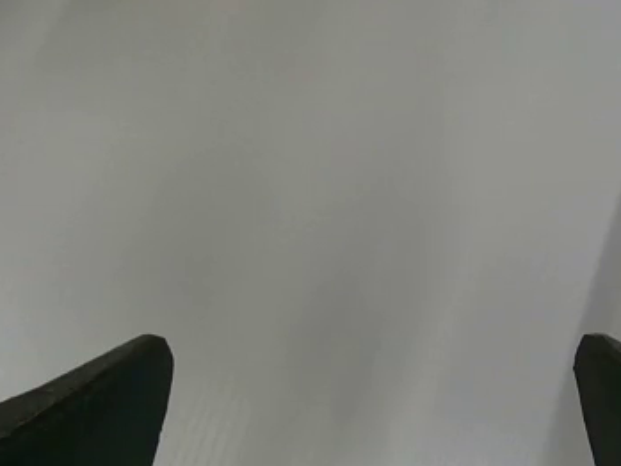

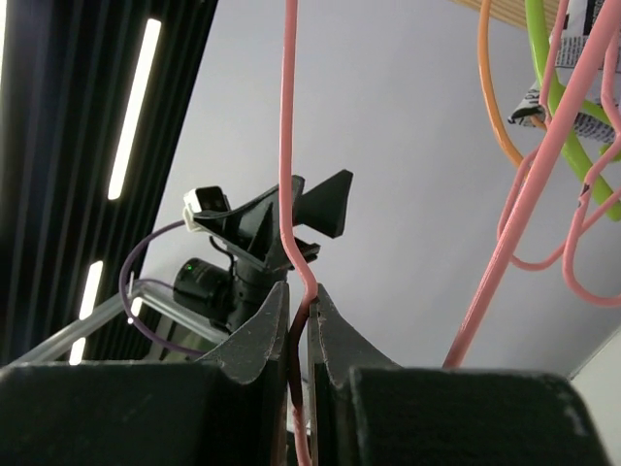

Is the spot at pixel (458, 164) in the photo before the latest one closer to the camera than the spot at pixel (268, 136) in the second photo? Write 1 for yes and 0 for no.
1
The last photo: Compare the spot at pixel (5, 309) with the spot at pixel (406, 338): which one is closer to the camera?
the spot at pixel (406, 338)
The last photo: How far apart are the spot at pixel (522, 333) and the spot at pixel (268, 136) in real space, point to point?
about 66.6 cm
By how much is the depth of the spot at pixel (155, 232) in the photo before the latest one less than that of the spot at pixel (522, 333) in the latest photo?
41.3 cm
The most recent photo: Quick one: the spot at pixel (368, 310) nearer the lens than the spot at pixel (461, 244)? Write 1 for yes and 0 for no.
0
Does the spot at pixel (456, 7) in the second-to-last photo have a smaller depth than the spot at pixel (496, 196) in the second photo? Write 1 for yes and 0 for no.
1
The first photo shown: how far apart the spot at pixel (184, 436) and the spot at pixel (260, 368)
about 4.8 cm
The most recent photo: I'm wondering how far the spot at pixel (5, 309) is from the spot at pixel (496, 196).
about 273.6 cm
